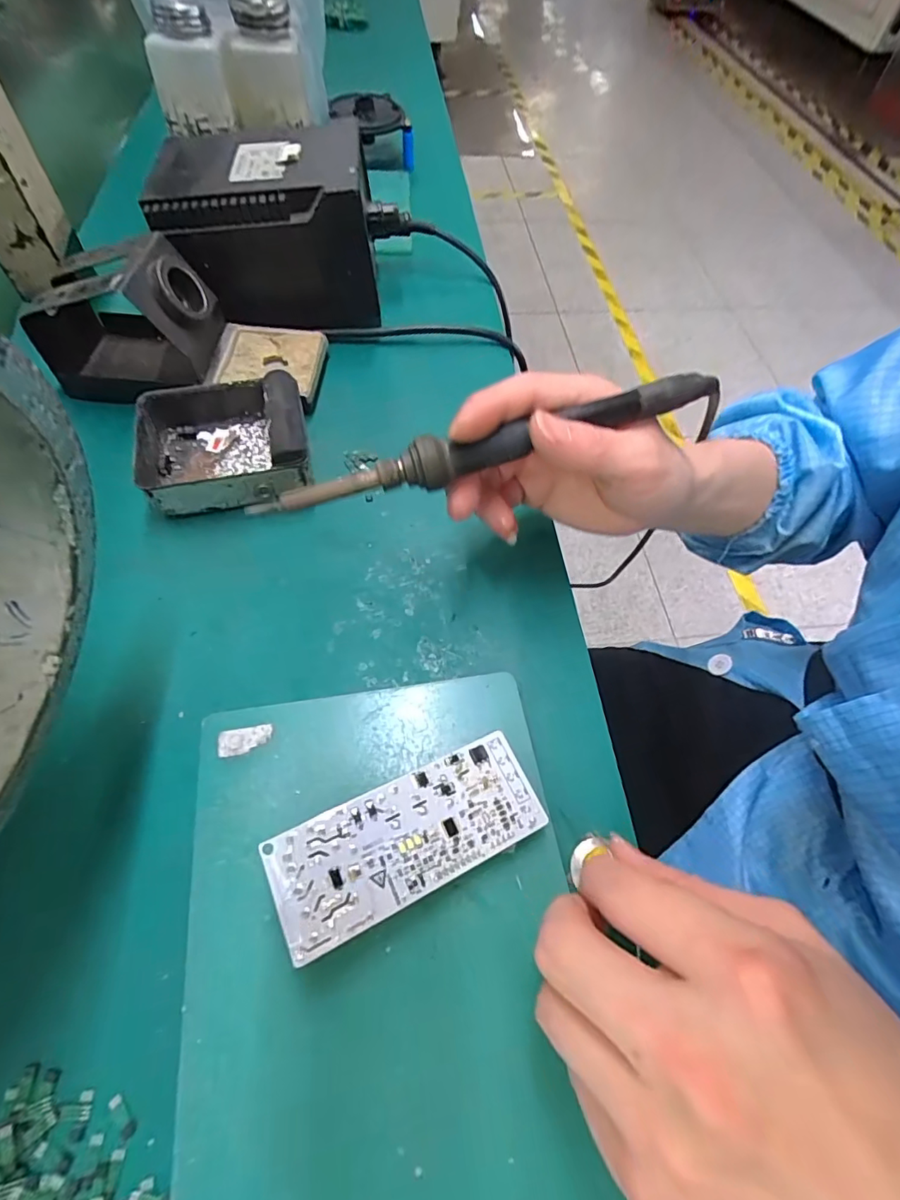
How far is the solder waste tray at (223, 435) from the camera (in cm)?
30.4
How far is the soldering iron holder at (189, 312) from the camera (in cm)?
33.4
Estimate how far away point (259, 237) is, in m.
0.33
